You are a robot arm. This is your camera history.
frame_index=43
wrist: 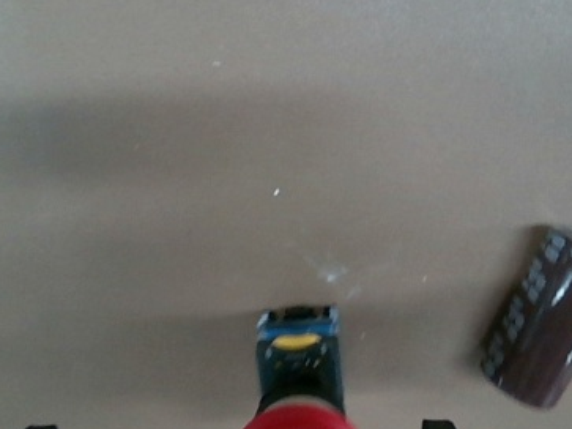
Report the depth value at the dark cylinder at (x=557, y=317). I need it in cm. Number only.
21
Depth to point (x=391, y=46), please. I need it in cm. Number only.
21
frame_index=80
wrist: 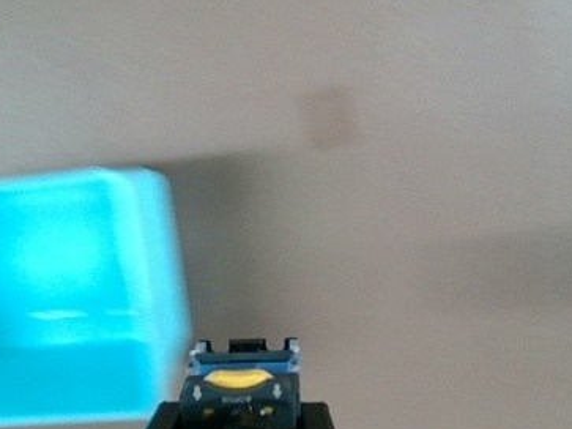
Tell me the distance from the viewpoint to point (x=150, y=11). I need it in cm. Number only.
30
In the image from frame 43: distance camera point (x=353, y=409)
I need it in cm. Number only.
25
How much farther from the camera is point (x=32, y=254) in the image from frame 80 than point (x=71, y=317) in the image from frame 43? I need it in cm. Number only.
9
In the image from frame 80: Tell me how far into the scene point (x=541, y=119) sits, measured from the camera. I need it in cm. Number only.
29
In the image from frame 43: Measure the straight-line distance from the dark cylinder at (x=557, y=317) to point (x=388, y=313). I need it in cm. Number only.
6
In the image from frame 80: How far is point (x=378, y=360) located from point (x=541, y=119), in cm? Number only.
15
